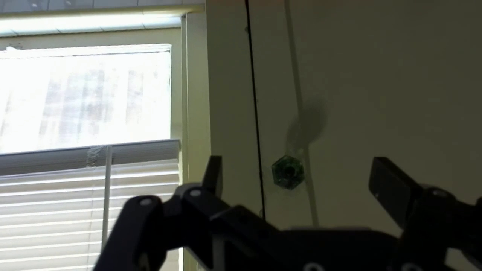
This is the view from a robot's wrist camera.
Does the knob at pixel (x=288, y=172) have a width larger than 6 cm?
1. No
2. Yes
1.
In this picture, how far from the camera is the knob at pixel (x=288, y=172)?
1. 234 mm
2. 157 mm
1.
